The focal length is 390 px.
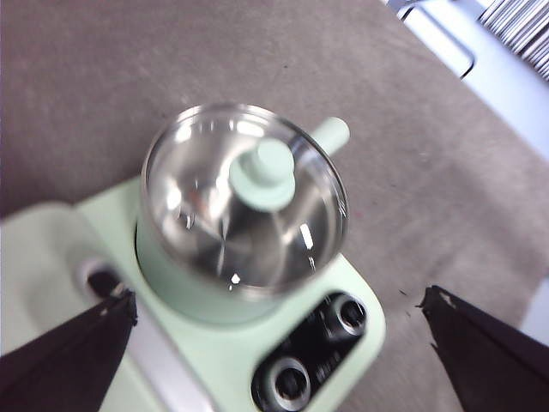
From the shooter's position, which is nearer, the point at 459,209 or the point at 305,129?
the point at 305,129

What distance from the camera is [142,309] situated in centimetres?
24.3

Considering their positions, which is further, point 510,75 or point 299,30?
point 510,75

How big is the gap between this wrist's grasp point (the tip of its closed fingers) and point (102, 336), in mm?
52

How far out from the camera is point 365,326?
0.356 meters

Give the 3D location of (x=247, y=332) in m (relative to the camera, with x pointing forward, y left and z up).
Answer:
(0.322, 0.028, -0.104)

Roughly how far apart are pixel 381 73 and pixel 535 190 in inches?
13.42

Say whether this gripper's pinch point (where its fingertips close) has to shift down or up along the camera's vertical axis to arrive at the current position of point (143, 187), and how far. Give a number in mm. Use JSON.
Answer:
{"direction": "up", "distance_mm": 42}

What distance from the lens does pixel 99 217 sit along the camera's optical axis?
328 millimetres

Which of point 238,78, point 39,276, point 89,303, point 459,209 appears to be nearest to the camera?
point 89,303

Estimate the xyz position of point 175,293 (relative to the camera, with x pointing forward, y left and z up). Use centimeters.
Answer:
(28.8, 7.8, -6.5)

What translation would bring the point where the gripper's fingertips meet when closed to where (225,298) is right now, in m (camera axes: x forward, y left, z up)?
(0.136, 0.038, -0.031)

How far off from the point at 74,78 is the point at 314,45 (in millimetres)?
379

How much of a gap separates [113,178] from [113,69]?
0.515 feet

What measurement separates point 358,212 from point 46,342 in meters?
0.454

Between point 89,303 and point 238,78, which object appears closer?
point 89,303

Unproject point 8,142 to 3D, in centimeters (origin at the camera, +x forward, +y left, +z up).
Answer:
(38.8, 27.1, 6.3)

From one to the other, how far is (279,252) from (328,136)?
0.153 meters

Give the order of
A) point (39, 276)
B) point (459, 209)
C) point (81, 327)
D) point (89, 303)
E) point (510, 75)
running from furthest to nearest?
point (510, 75) → point (459, 209) → point (39, 276) → point (89, 303) → point (81, 327)

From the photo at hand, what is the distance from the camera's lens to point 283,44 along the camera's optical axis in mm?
626

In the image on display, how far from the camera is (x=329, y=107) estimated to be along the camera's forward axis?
592 mm

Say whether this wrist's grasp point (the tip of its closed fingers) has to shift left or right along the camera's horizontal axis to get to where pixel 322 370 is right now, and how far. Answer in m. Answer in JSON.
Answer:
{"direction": "right", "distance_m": 0.034}

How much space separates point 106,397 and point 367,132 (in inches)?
19.16

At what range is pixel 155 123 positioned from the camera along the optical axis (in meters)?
0.463

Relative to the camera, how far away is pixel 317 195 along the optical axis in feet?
1.053

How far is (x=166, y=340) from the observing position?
24.1 centimetres

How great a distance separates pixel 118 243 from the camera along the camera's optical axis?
325mm
